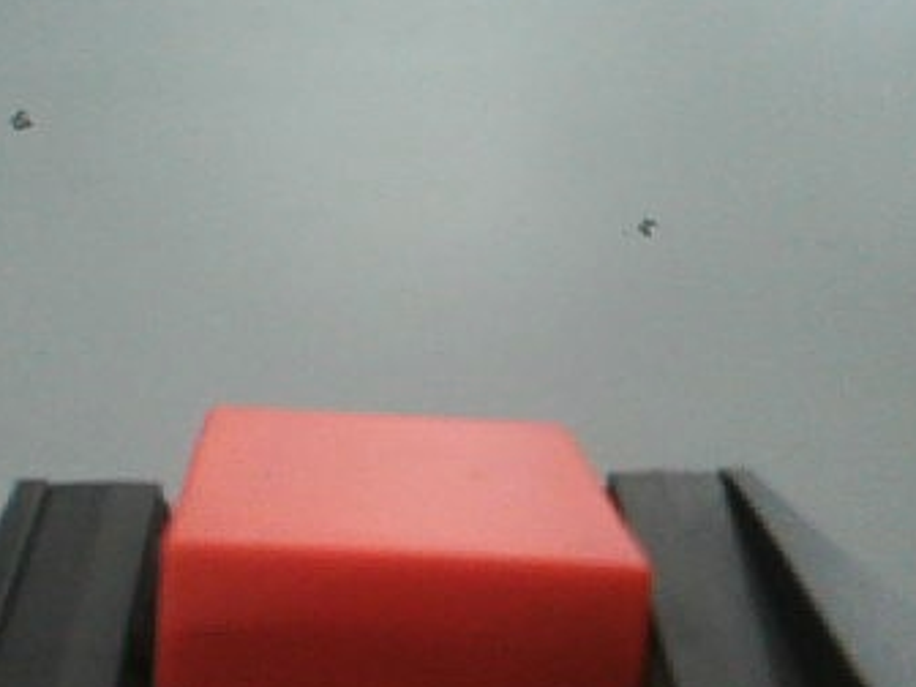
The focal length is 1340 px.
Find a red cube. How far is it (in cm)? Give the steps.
Location: (402, 669)
Opposite edges: (153, 651), (643, 666)
Span in the image = sqrt((643 - 153)^2 + (666 - 651)^2) = 490 px
Physical span: about 3.3 cm
Depth = focal length * physical span / span in the image = 1340 * 3.3 / 490 = 9.0 cm
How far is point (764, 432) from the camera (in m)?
1.26
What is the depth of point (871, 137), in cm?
149.6
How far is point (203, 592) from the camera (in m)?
0.09
